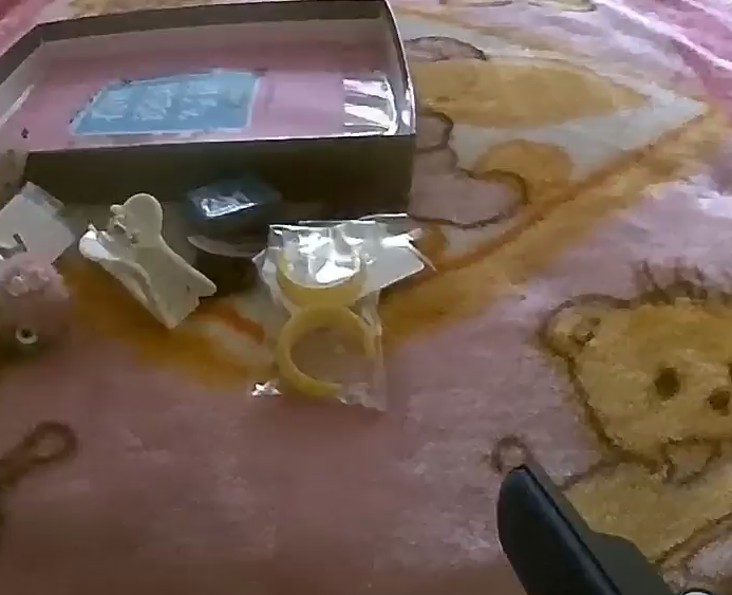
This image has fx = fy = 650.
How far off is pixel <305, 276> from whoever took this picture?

10.2 inches

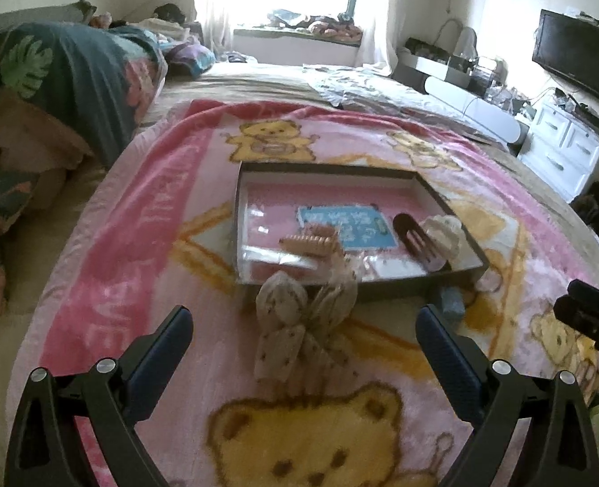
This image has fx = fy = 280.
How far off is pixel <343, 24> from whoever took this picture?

84.4 inches

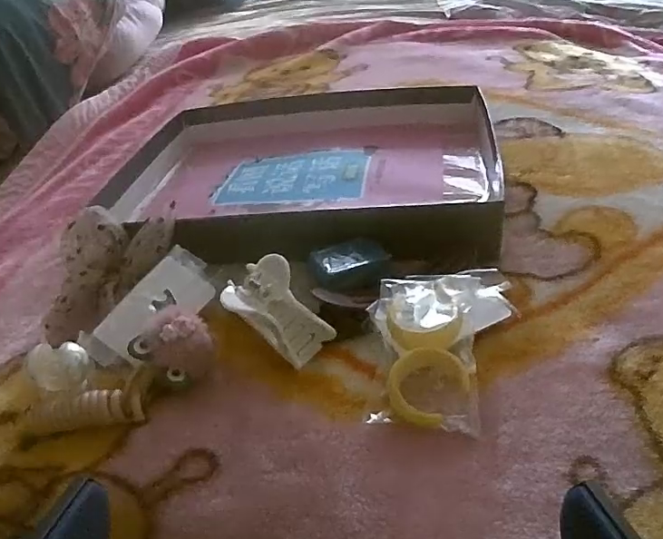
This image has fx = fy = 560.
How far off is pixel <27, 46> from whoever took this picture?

23.4 inches

